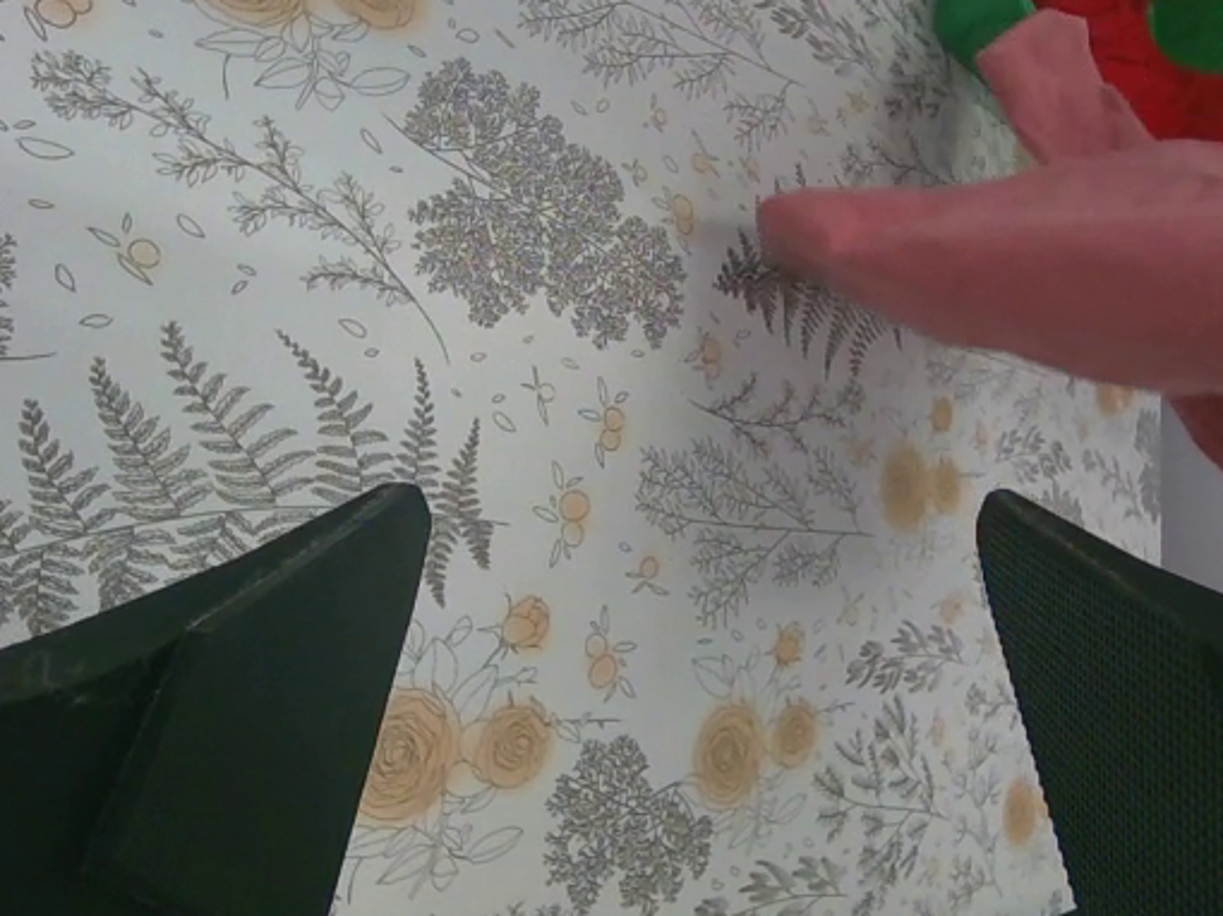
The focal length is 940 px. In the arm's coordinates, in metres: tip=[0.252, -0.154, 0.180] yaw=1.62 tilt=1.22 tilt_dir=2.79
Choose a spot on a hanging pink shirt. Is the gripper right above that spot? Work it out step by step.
Hanging pink shirt: pixel (1202, 279)
Going straight down, the gripper lands at: (266, 524)
Gap right in the image ≈ 0.187 m
Gap up in the image ≈ 0.074 m
Image right, in the arm's axes = (cos(yaw), sin(yaw)) = (cos(1.62), sin(1.62)) = (-0.049, 0.999)
Image up, in the arm's axes = (-sin(yaw), cos(yaw)) = (-0.999, -0.049)
Move = gap right · image right + gap up · image up = 0.187 · (-0.049, 0.999) + 0.074 · (-0.999, -0.049) = (-0.083, 0.183) m
Target = tip + move = (0.252, -0.154) + (-0.083, 0.183) = (0.169, 0.029) m
Length of the move = √((-0.083)² + 0.183²) = 0.201 m
Lined up (within 0.02 m)? 0.201 ≥ 0.02, so no
